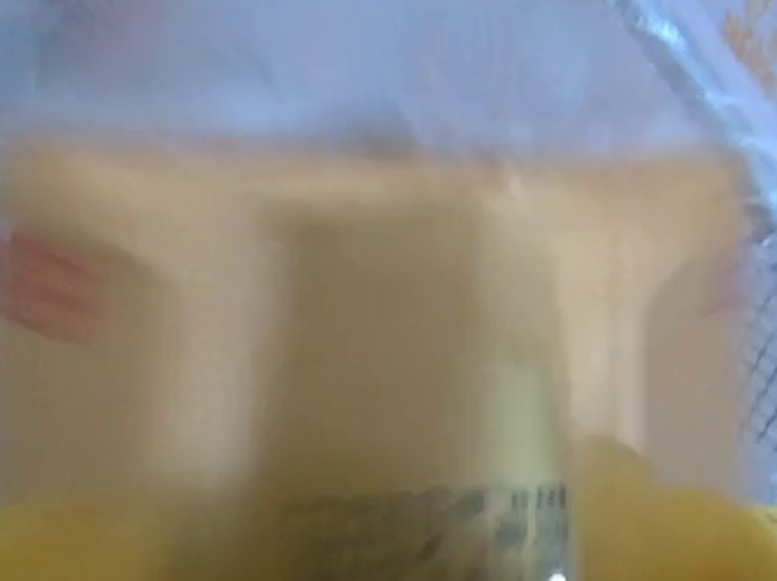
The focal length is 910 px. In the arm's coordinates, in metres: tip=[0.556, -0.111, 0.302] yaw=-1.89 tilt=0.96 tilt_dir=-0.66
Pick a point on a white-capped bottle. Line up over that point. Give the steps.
White-capped bottle: pixel (361, 235)
Spot straight below the gripper: (373, 545)
Offset right in the picture ≈ -0.014 m
Offset up in the picture ≈ 0.022 m
Picture right, in the arm's axes = (cos(yaw), sin(yaw)) = (cos(-1.89), sin(-1.89)) = (-0.314, -0.949)
Picture up, in the arm's axes = (-sin(yaw), cos(yaw)) = (0.949, -0.314)
Move = offset right × picture right + offset up × picture up = -0.014 × (-0.314, -0.949) + 0.022 × (0.949, -0.314) = (0.025, 0.006) m
New position = tip + move = (0.556, -0.111) + (0.025, 0.006) = (0.581, -0.105) m
Distance to move = √(0.025² + 0.006²) = 0.026 m
Lined up before the move (within 0.02 m)? 0.026 ≥ 0.02, so no
